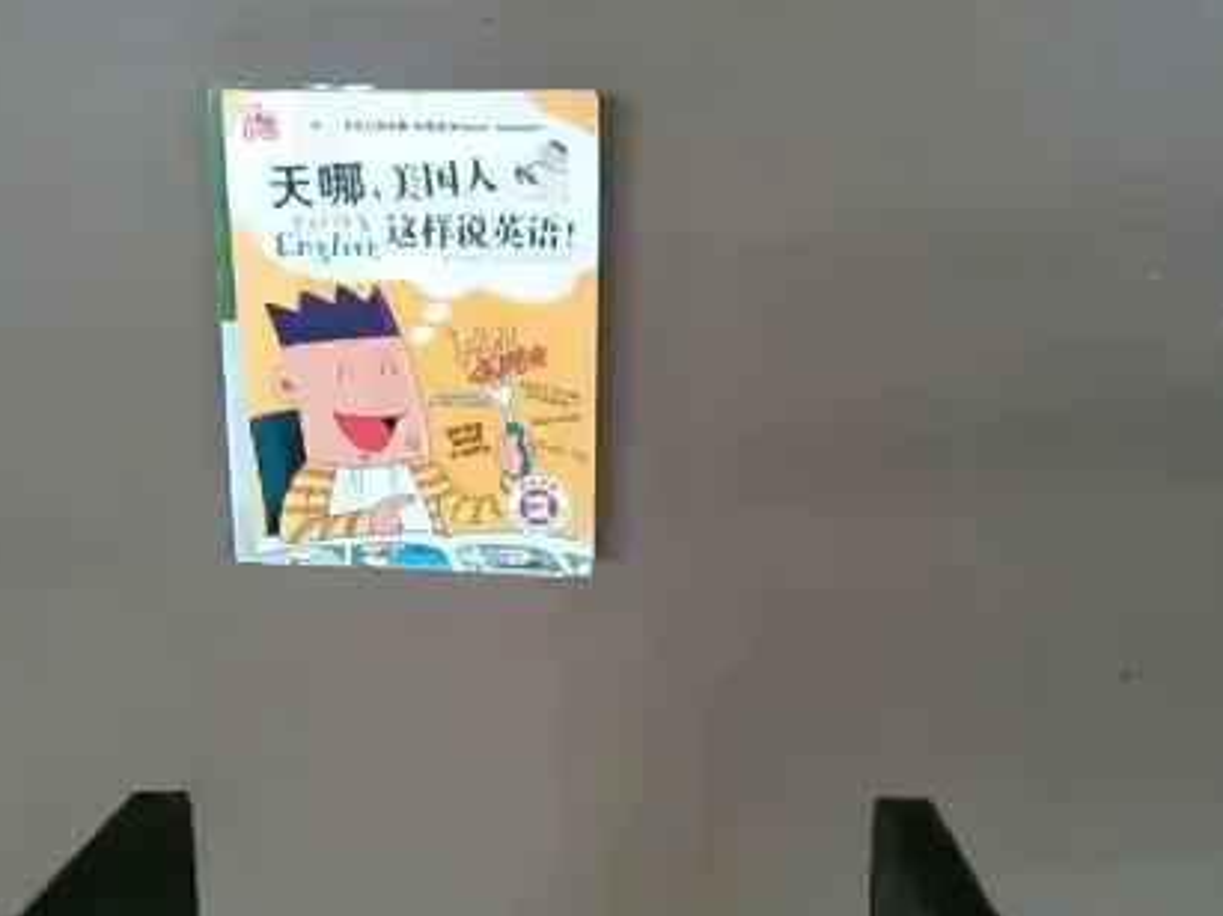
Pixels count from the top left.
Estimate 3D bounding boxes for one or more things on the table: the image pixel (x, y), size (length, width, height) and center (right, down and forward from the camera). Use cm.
1. orange book: [409, 281], [23.6, 18.7, 2.6], [-9.9, -5.9, 57.1] cm

